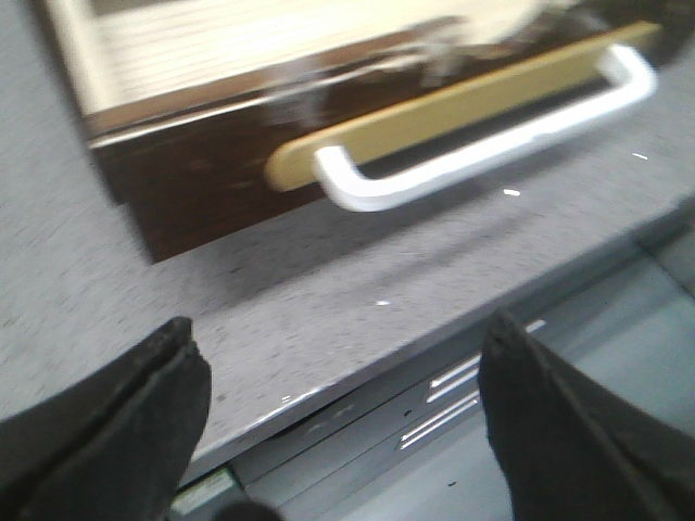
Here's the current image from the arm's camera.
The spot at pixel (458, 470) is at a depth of 119 cm.
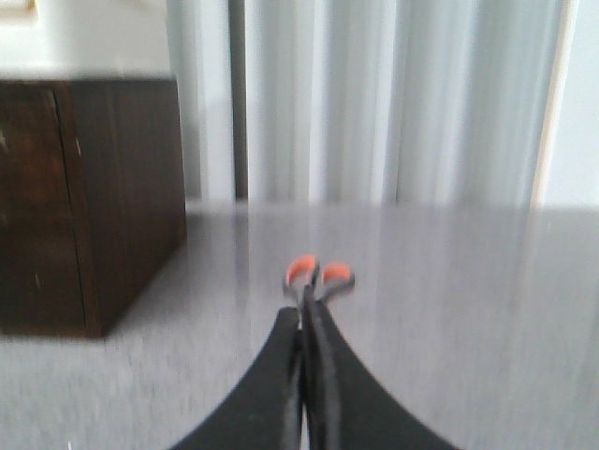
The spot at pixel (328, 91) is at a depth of 76 cm.
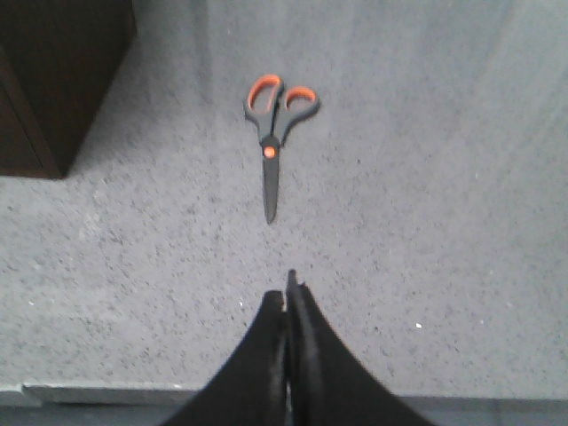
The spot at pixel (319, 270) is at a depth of 34 cm.
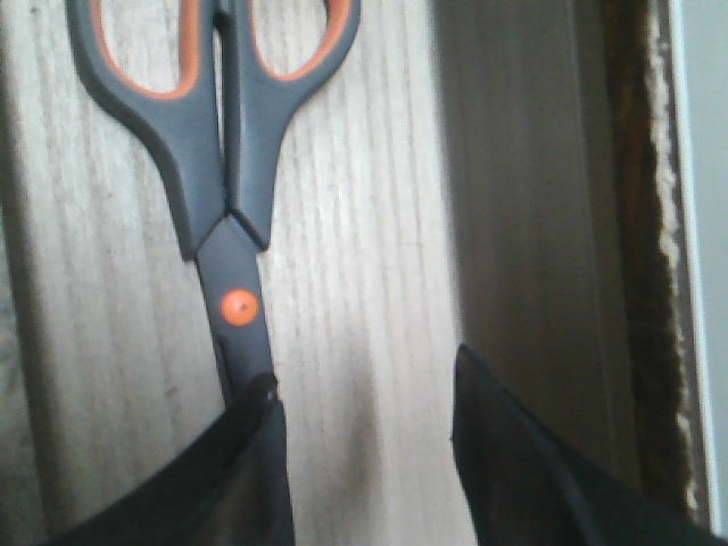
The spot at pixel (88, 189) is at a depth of 13 cm.
